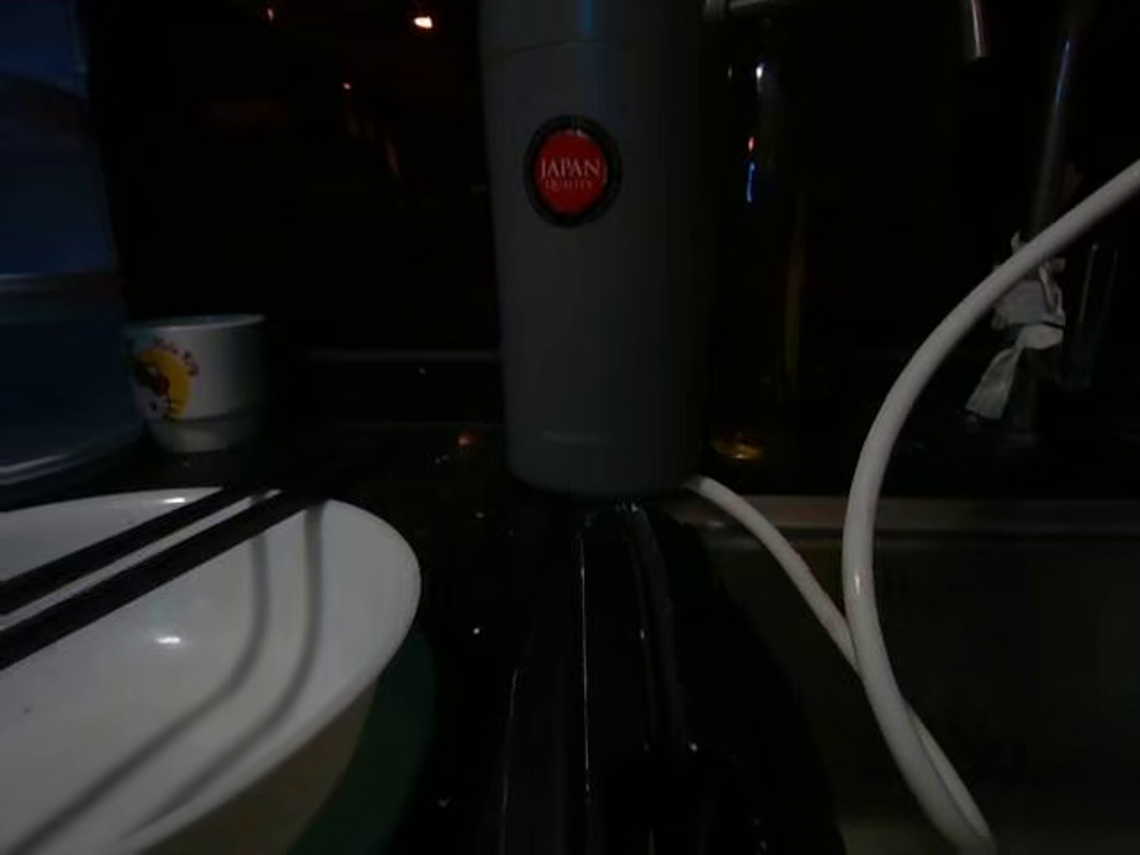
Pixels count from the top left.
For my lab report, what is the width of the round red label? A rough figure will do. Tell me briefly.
That'd be about 4 cm.
